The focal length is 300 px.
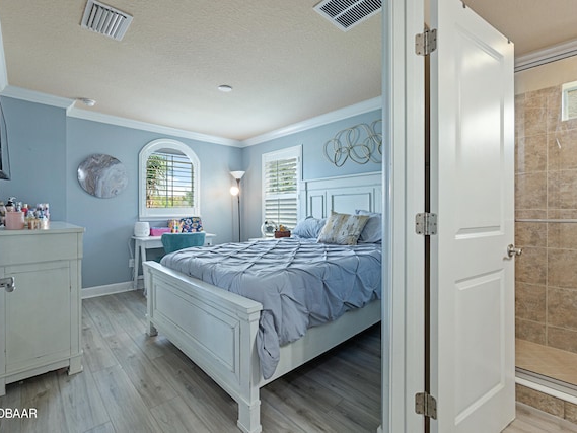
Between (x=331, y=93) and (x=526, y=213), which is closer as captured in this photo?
(x=526, y=213)

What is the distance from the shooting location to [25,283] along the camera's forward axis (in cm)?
199

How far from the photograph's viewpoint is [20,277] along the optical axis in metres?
1.97

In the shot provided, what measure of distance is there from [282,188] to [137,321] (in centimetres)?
289

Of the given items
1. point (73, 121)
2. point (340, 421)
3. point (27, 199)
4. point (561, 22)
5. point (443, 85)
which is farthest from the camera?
point (73, 121)

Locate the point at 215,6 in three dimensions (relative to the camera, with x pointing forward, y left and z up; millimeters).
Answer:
(1985, 482, 1377)

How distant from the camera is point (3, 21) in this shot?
2.07 meters

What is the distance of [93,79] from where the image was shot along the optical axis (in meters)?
3.00

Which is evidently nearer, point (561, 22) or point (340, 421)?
point (340, 421)

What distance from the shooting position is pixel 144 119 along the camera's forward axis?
4296mm

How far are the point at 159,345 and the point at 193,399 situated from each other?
0.89 metres

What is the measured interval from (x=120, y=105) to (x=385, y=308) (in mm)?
3926

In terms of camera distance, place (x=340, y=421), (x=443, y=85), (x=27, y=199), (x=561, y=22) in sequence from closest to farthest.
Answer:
(x=443, y=85) → (x=340, y=421) → (x=561, y=22) → (x=27, y=199)

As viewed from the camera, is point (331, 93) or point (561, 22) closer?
point (561, 22)

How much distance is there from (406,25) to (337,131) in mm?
2890

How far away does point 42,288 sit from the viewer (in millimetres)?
2040

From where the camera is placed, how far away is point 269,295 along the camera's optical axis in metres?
1.73

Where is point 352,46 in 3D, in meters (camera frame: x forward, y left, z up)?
(2.50, -0.52, 1.39)

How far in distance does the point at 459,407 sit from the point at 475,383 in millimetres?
154

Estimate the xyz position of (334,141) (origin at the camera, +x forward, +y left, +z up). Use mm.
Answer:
(4255, -628, 1043)

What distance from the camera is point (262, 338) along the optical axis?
1650 mm

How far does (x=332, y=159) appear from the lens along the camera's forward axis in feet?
14.1

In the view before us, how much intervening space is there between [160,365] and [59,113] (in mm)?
3149
